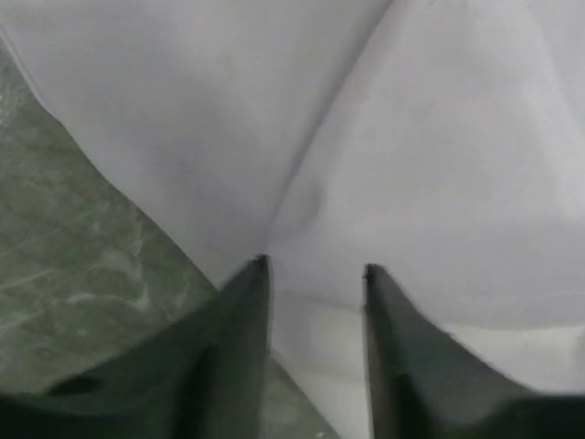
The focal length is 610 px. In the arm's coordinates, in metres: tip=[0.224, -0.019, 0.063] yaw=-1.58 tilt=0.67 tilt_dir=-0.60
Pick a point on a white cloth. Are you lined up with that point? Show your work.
White cloth: pixel (430, 53)
Going straight down, the gripper lands at: (255, 206)
Offset right in the picture ≈ 0.059 m
Offset up in the picture ≈ 0.048 m
Picture right, in the arm's axes = (cos(yaw), sin(yaw)) = (cos(-1.58), sin(-1.58)) = (-0.009, -1.000)
Picture up, in the arm's axes = (-sin(yaw), cos(yaw)) = (1.000, -0.009)
Move = offset right * picture right + offset up * picture up = 0.059 * (-0.009, -1.000) + 0.048 * (1.000, -0.009) = (0.047, -0.059) m
Target = tip + move = (0.224, -0.019) + (0.047, -0.059) = (0.271, -0.078) m
Length of the move = sqrt(0.047^2 + (-0.059)^2) = 0.075 m
Lined up (within 0.02 m)? 0.075 >= 0.02, so no
